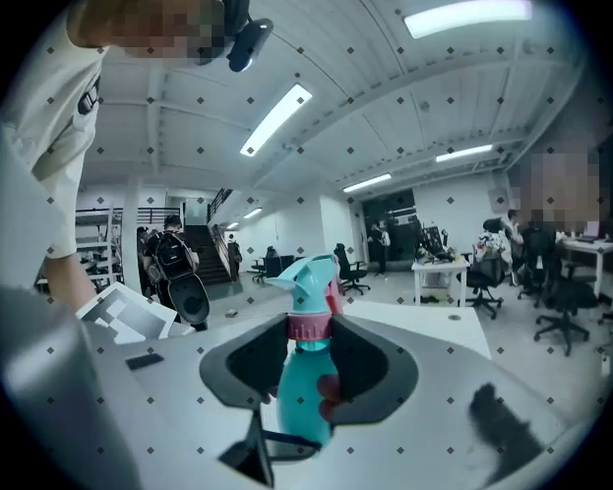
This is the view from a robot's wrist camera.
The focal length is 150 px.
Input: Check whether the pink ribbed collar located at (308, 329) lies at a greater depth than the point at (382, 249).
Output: No
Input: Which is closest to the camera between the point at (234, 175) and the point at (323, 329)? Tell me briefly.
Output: Closer: the point at (323, 329)
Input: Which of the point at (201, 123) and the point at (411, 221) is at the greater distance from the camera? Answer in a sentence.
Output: The point at (411, 221) is the more distant one.
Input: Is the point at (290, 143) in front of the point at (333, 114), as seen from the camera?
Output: No
